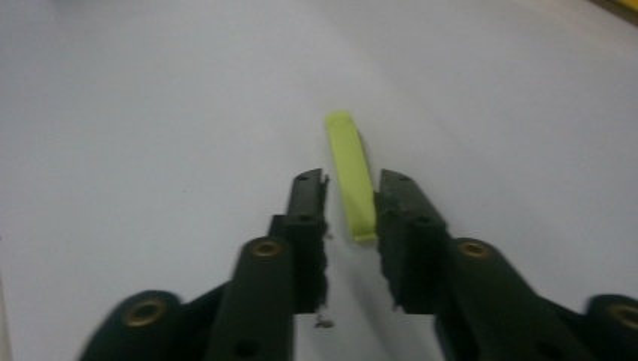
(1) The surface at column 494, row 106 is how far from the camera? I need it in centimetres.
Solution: The range from the camera to the surface at column 494, row 106 is 16 centimetres.
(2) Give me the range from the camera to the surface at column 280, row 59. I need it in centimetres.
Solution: The distance from the camera to the surface at column 280, row 59 is 19 centimetres.
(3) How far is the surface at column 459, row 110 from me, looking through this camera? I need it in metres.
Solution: From the lens, the surface at column 459, row 110 is about 0.16 metres away.
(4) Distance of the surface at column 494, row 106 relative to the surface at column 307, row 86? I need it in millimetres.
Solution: The distance from the surface at column 307, row 86 to the surface at column 494, row 106 is 97 millimetres.
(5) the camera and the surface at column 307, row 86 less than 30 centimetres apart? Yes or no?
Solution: yes
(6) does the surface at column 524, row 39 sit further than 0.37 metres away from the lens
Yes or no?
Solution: no
